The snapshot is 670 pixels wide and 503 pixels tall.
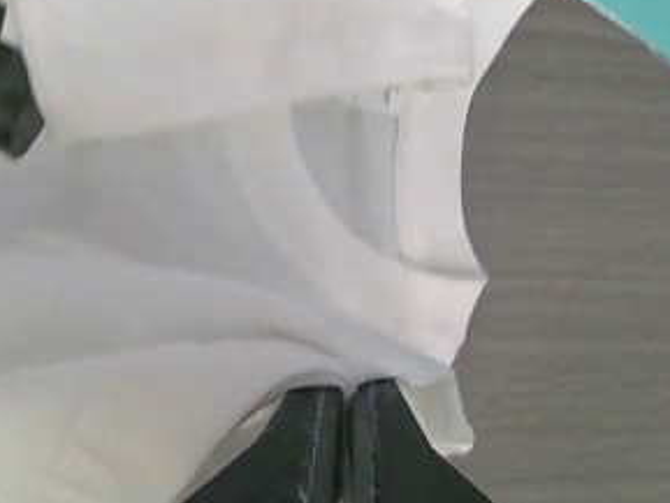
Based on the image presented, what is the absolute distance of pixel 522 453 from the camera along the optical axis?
0.394 meters

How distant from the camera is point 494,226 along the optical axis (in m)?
0.372

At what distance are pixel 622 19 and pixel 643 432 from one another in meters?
0.181

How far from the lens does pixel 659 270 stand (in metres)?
0.391

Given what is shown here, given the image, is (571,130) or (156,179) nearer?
(156,179)

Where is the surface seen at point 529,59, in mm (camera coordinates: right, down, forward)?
(78, -77, 362)

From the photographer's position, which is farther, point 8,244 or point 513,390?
point 513,390

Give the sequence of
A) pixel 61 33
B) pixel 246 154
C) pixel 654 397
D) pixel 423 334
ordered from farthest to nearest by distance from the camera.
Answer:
pixel 654 397
pixel 423 334
pixel 246 154
pixel 61 33

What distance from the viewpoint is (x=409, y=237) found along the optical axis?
1.196ft

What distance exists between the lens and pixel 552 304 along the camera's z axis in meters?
0.384

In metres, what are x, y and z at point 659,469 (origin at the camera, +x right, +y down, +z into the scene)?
(0.149, 0.100, 0.409)

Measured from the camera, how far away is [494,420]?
15.28 inches

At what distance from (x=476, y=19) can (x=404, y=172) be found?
0.213 ft

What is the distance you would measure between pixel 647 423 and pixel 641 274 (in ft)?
0.228

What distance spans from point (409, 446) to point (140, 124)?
0.250 meters

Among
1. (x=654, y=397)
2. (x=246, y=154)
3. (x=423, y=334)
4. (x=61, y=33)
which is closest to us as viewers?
(x=61, y=33)

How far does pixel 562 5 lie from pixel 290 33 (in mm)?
110

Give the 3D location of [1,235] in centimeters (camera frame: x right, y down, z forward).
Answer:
(-11.8, -0.6, 32.6)

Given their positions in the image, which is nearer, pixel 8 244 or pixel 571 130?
pixel 8 244

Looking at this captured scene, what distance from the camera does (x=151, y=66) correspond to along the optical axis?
0.330 metres

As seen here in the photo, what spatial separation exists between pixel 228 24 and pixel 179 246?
3.31 inches

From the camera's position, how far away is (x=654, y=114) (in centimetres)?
37.8

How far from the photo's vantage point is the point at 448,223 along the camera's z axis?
1.200 feet
